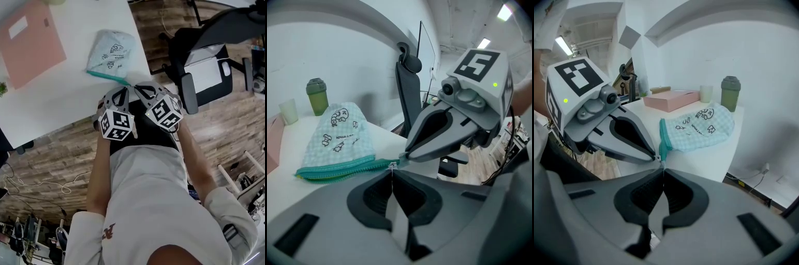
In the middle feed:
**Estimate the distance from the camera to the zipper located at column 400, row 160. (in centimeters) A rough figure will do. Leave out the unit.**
13

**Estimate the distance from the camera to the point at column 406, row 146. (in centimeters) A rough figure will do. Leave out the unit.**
13

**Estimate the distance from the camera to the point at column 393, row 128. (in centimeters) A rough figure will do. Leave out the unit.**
155

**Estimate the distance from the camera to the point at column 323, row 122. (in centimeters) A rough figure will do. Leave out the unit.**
12

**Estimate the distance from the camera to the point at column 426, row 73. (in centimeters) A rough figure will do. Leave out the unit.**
111

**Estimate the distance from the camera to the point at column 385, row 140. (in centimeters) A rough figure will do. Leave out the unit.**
18

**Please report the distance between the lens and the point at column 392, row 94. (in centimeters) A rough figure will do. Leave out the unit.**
105

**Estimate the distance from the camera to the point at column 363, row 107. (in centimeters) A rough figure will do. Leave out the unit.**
71

